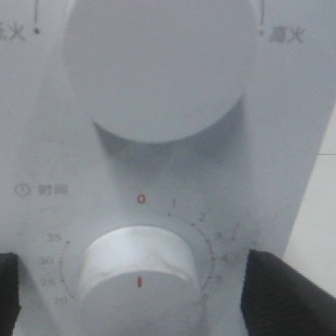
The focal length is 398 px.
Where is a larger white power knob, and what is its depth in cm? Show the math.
Position in the image: (159, 65)
Endpoints: (67, 71), (248, 71)
Size in the image = 248 - 67 = 181 px
Physical size ≈ 3.4 cm
Distance from the camera = focal length * physical size / size in the image = 398 * 3.4 / 181 = 7.5 cm
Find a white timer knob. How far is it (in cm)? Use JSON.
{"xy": [142, 277], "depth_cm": 10.7}
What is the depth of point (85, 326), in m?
0.12
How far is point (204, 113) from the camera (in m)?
0.08
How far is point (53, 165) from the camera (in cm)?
10.5
